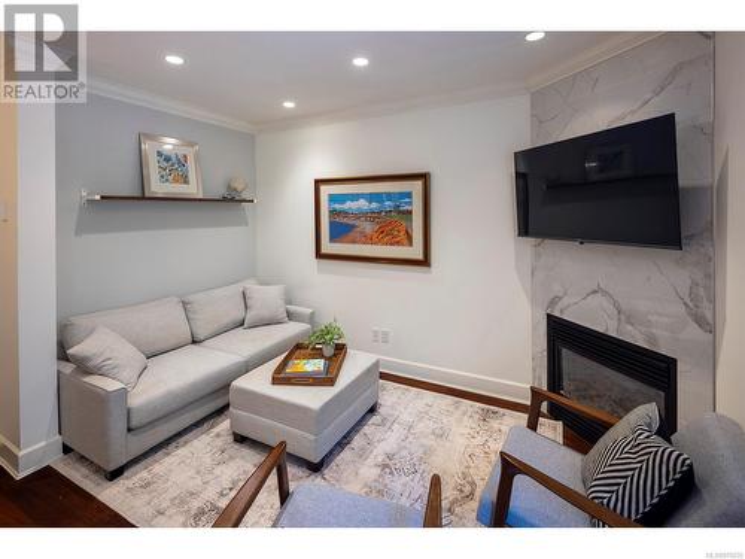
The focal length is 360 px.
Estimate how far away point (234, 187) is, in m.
3.885
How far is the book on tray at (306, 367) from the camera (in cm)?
248.2
